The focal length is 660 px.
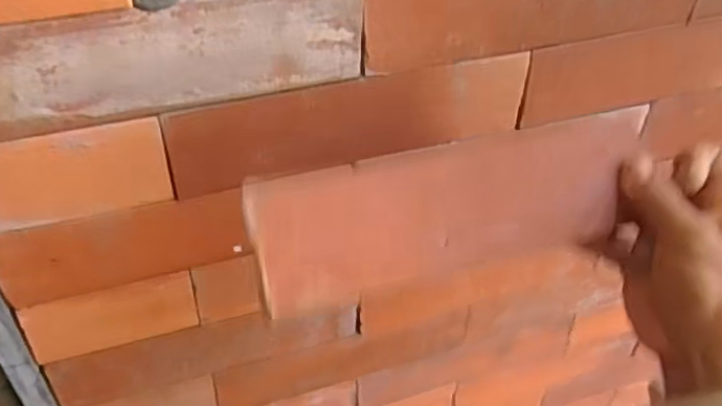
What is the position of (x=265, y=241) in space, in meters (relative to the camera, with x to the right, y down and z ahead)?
(-0.045, 0.018, 0.308)

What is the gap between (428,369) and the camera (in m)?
0.646

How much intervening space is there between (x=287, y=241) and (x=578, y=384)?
0.563 metres

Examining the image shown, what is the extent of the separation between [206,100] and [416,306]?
0.906 ft

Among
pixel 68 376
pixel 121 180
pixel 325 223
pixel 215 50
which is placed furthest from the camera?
pixel 68 376

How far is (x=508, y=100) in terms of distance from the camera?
44.4cm

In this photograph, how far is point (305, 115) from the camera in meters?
0.395

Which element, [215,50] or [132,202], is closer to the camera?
[215,50]

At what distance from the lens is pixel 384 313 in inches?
21.90

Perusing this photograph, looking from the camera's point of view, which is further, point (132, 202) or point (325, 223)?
point (132, 202)

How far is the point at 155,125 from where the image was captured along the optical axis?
1.201ft

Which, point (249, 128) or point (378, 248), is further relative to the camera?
point (249, 128)

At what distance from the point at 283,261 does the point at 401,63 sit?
154 mm

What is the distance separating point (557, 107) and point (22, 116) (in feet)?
1.103

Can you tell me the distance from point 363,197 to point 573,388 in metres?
0.548

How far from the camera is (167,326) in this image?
47.5 cm

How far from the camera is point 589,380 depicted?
753 mm

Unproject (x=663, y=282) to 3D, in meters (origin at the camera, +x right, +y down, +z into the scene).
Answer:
(0.164, 0.043, 0.356)

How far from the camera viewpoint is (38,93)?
1.087 feet

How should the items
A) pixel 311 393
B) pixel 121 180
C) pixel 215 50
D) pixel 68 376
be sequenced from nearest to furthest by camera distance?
pixel 215 50 < pixel 121 180 < pixel 68 376 < pixel 311 393

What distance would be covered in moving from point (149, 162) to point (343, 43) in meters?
0.132

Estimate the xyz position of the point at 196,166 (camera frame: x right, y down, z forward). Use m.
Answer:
(-0.099, -0.022, 0.393)

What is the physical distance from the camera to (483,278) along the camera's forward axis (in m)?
0.565
